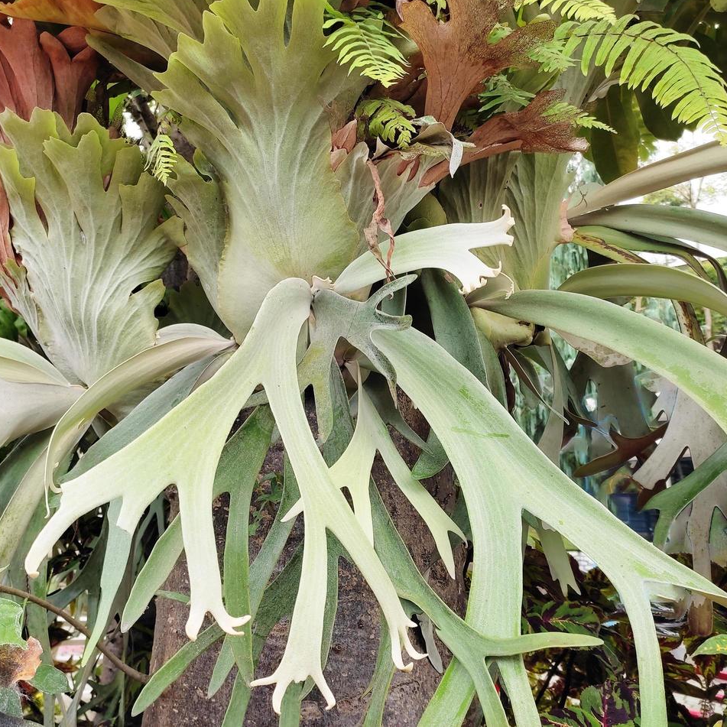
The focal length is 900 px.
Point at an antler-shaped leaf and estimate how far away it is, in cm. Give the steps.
Position in the image: (193, 482)
Endpoints: (196, 389), (329, 698)
Size in pixels = sqrt((329 - 196)^2 + (698 - 389)^2) = 336 px
Actual size: about 32.2 cm
Distance = focal length * actual size / size in pixels = 900 * 32.2 / 336 = 86.3 cm
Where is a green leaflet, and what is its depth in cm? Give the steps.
Position in the image: (82, 238)
Endpoints: (53, 113), (111, 366)
Size in pixels = sqrt((111 - 53)^2 + (366 - 113)^2) = 260 px
Actual size: about 32.4 cm
Distance = focal length * actual size / size in pixels = 900 * 32.4 / 260 = 112.2 cm
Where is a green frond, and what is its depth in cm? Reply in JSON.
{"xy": [655, 69], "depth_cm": 90.4}
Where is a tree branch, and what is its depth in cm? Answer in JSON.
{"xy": [71, 623], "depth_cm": 109.4}
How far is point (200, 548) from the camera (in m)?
0.839
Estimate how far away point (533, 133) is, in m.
1.004
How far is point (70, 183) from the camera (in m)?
1.086
